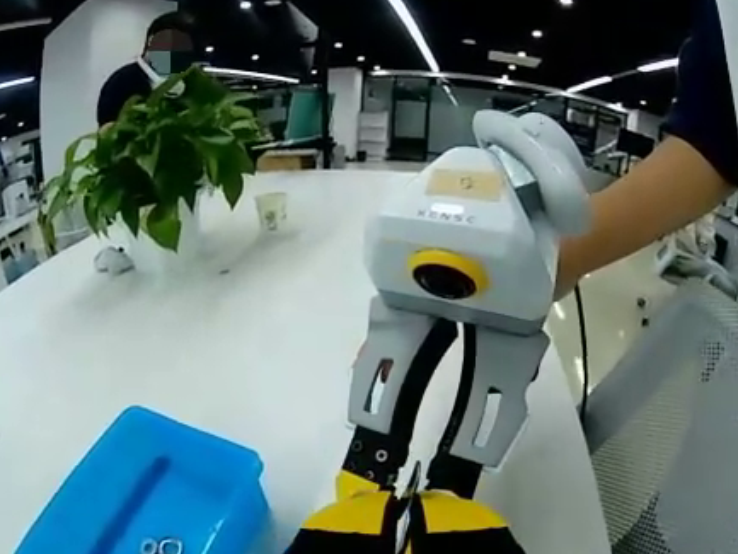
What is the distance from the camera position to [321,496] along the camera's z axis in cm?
20.9

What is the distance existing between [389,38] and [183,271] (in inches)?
224.45

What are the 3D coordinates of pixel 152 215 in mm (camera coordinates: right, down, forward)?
(-318, -101, 458)

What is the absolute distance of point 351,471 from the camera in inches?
5.67

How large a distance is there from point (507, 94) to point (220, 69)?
4684mm

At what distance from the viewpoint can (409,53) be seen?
5.252m

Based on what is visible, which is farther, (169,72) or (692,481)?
(169,72)

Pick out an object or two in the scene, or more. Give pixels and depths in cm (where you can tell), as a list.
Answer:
- potted green plant (157, 150): 38.7 cm
- grey mesh chair (718, 466)

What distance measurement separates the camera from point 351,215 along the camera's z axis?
0.864 m

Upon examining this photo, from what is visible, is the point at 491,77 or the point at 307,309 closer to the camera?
the point at 307,309

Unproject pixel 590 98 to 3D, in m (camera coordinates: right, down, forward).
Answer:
(3.812, -3.421, 5.026)

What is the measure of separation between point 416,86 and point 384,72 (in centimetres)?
64.8

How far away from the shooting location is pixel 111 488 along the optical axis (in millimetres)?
174

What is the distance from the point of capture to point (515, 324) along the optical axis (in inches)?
5.49

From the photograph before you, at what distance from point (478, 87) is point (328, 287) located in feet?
20.778

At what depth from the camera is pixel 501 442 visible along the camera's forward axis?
0.131 meters

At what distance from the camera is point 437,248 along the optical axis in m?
0.113

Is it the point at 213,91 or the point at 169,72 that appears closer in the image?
the point at 213,91
